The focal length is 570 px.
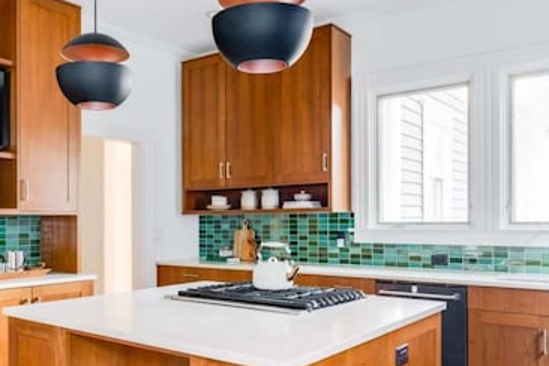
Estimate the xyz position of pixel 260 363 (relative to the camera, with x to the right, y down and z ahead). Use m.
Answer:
(-0.04, 0.47, 1.48)

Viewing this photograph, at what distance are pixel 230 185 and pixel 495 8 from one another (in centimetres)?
226

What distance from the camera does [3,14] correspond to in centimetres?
350

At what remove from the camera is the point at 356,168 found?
14.7ft

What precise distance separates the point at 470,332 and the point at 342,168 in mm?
1479

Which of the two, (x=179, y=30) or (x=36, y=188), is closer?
(x=36, y=188)

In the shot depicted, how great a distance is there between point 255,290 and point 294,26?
121cm

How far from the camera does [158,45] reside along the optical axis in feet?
16.1

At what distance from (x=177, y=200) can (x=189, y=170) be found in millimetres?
314

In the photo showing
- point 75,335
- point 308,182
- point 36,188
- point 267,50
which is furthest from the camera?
point 308,182

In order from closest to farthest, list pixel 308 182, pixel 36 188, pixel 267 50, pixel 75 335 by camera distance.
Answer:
pixel 267 50 → pixel 75 335 → pixel 36 188 → pixel 308 182

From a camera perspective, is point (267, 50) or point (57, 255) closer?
point (267, 50)

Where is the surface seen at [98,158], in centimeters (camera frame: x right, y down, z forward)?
(-178, -25, 561)

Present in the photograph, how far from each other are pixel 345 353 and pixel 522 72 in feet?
9.40

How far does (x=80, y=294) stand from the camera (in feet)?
11.7

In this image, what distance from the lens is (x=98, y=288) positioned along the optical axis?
5470mm

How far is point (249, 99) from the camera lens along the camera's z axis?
4691 mm

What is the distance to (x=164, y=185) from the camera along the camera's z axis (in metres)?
4.99

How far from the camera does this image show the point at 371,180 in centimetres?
444

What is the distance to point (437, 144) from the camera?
14.3 feet

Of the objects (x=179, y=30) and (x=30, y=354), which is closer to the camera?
(x=30, y=354)

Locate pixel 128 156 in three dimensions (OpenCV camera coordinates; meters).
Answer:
(-1.46, -0.26, 5.59)

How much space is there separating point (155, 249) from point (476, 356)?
2608mm
